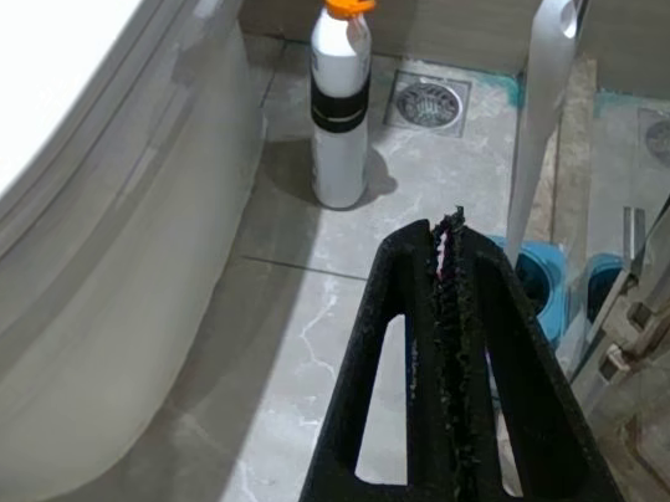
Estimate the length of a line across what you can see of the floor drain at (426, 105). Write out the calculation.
Physical size ≈ 8.4 cm
Opposite edges: (395, 105), (461, 105)
Size in pixels = 461 - 395 = 66 px
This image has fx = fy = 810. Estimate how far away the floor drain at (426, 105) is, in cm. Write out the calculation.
Distance from the camera = focal length × physical size / size in pixels = 810 × 8.4 / 66 = 103.1 cm
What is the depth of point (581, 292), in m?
0.596
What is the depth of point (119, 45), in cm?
42.9
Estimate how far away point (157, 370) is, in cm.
73.5
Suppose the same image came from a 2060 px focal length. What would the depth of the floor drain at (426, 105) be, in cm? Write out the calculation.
Distance from the camera = focal length × physical size / size in pixels = 2060 × 8.4 / 66 = 262.2 cm
